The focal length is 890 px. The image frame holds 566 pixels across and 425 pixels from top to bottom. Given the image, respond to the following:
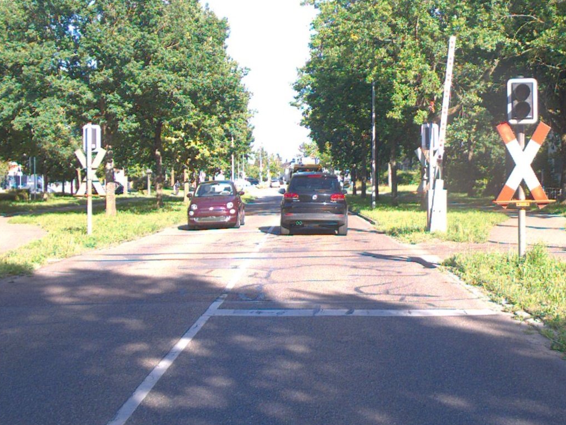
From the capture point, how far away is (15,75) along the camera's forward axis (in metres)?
38.3

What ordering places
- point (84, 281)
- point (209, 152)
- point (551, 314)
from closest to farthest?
point (551, 314) → point (84, 281) → point (209, 152)

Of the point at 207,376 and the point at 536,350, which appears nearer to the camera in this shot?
the point at 207,376

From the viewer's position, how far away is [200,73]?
33929mm

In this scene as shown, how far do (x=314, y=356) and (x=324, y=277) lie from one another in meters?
6.19

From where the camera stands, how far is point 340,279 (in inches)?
527

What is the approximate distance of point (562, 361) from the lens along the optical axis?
24.0 ft

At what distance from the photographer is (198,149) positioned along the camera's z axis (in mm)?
59550

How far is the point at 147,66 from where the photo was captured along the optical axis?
37447 millimetres

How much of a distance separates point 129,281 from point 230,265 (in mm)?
2594

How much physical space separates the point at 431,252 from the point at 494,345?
9890 millimetres

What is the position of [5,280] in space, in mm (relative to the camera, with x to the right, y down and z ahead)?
(-4337, 1007, 14492)

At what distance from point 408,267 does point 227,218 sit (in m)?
14.0

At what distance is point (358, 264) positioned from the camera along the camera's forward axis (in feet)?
51.8

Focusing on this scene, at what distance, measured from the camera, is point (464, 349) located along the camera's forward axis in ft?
25.8

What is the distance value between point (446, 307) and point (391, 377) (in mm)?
3646

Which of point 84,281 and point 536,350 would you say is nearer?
point 536,350

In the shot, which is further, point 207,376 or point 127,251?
point 127,251

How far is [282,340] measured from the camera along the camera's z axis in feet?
27.4

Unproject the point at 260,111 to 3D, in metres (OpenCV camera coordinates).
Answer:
(-1.57, -6.86, 63.75)

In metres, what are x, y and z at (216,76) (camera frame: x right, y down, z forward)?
(-2.48, -4.86, 33.76)

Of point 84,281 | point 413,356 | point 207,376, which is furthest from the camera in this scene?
point 84,281

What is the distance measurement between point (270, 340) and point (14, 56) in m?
25.9
